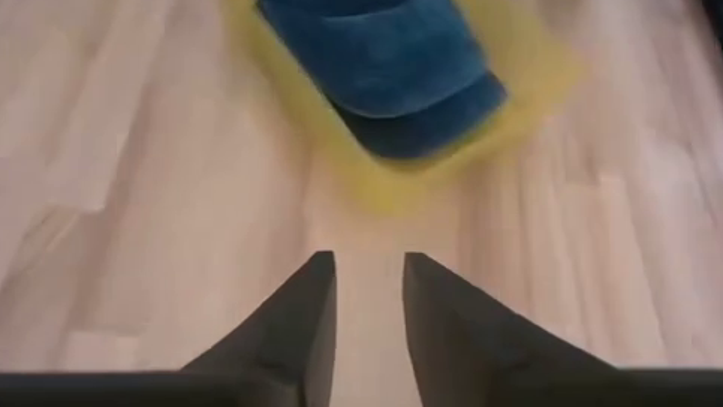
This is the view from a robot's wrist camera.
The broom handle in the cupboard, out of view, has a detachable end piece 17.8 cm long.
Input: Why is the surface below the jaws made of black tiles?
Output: It isn't; it's pale wood-look planks.
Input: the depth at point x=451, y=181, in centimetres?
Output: 38.1
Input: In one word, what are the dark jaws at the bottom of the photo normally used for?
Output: Gripping
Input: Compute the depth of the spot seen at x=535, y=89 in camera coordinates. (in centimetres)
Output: 38.8
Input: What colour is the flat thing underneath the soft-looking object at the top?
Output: The flat thing underneath it is yellow.
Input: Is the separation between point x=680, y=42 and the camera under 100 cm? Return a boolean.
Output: True
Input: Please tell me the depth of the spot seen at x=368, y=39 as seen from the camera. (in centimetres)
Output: 34.6
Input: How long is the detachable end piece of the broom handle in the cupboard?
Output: 17.8 cm long
